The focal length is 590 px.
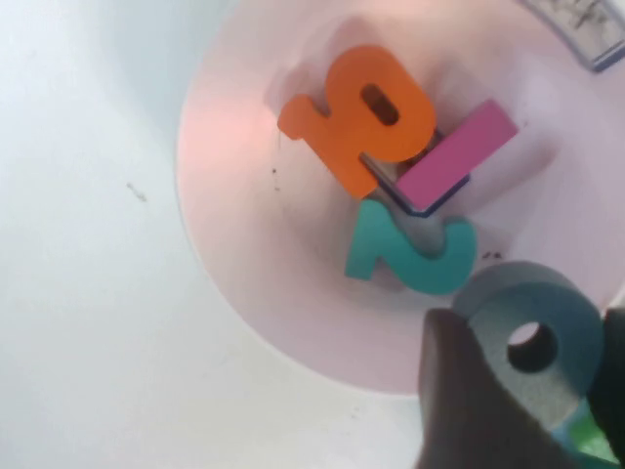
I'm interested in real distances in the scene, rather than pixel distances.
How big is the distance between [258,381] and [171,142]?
0.095 m

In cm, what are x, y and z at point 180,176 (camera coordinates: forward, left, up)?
(16.2, 3.4, 1.8)

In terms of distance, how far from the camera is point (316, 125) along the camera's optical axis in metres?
0.175

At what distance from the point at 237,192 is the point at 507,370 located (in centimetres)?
9.6

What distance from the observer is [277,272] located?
0.595 feet

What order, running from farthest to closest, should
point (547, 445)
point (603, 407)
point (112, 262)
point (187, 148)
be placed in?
point (112, 262) > point (187, 148) > point (603, 407) > point (547, 445)

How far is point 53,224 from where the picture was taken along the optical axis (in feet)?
0.729

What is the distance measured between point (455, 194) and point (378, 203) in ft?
0.084

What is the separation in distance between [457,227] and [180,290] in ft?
0.339

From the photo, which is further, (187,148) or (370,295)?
(370,295)

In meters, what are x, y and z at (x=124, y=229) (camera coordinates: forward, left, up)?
(0.218, 0.066, 0.004)

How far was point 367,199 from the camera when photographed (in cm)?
18.3

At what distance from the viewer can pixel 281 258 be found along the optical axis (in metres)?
0.185

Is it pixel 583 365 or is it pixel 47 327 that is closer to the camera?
pixel 583 365

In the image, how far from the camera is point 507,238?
0.189 meters

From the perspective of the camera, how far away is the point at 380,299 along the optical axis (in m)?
0.190

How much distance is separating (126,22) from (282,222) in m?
0.087

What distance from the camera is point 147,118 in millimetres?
207

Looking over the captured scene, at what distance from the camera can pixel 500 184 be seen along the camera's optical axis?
187 millimetres

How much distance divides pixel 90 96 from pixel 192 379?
0.111 metres

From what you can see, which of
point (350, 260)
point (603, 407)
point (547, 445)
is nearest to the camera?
point (547, 445)

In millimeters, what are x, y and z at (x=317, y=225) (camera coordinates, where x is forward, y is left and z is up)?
(196, -4, 5)

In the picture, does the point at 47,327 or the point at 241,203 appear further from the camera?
the point at 47,327
